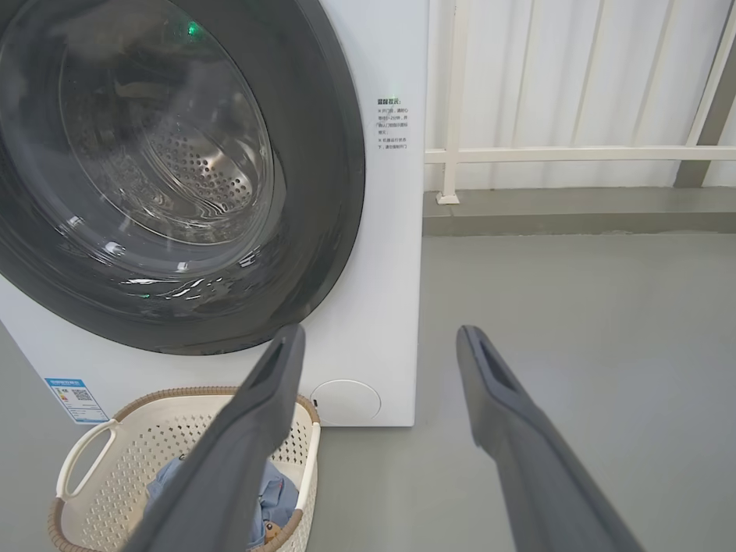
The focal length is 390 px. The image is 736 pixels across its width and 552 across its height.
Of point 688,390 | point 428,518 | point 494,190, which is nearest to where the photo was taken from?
point 428,518

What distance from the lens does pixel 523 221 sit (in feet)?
3.724

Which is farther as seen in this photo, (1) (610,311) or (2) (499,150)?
(2) (499,150)

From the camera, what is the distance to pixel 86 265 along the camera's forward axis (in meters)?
0.444

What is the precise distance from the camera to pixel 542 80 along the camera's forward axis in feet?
3.452

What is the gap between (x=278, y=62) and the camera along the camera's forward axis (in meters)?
0.309

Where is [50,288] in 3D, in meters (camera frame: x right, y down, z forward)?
(-0.371, 0.015, 0.443)

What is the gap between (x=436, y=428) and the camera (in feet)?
1.990

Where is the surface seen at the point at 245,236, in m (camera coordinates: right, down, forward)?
(-0.142, -0.046, 0.450)

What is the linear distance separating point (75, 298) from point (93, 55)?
268mm

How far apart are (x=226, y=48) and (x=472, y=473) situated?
57.9cm

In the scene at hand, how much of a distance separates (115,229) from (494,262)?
850 millimetres

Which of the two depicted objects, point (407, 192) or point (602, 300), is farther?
point (602, 300)

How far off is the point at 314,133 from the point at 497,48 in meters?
0.926

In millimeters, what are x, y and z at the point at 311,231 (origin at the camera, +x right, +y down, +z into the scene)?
(-56, -44, 383)

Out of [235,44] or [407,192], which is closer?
[235,44]

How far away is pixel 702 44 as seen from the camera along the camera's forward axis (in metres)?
0.969

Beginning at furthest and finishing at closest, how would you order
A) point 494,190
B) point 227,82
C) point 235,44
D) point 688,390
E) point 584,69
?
1. point 494,190
2. point 584,69
3. point 688,390
4. point 227,82
5. point 235,44

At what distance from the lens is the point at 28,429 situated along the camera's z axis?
25.02 inches

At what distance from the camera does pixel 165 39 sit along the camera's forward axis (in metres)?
0.353

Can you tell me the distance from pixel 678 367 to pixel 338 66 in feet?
2.519

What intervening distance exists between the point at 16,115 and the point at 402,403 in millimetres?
566

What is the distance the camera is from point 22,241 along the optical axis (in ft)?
1.378
